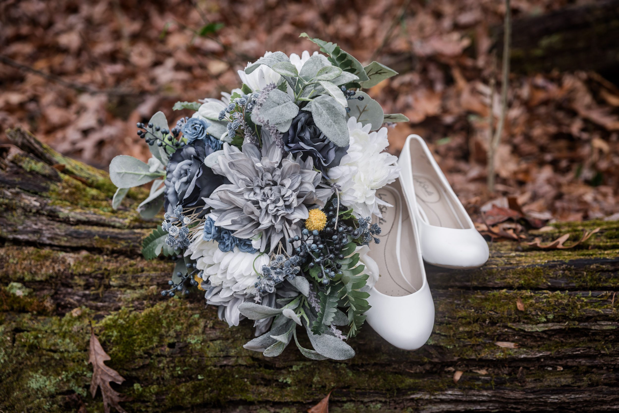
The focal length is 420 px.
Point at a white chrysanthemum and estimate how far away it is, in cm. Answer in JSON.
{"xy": [364, 169], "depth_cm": 46.6}
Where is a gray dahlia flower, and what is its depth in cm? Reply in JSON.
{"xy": [265, 192], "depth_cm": 44.1}
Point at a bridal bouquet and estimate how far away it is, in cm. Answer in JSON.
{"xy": [273, 197], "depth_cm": 43.7}
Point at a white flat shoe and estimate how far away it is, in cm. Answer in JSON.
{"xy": [399, 277], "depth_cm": 58.9}
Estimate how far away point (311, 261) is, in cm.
48.1
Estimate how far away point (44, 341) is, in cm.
55.4
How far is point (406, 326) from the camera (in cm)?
48.9
